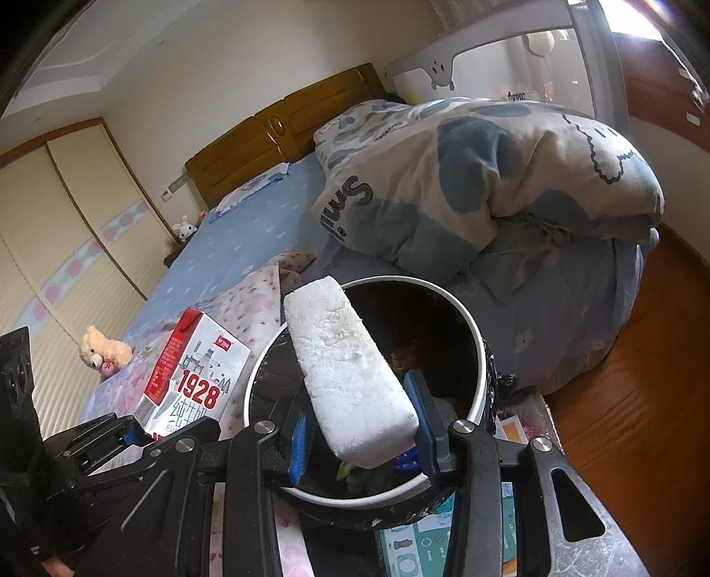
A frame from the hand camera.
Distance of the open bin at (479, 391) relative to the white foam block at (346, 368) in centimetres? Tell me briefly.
9.8cm
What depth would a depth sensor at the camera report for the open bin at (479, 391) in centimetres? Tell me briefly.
It's about 14.7cm away.
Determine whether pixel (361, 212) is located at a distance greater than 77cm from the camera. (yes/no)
no
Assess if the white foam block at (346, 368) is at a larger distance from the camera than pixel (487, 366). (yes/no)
no
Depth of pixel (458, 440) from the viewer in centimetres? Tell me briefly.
Maybe 7.1cm.
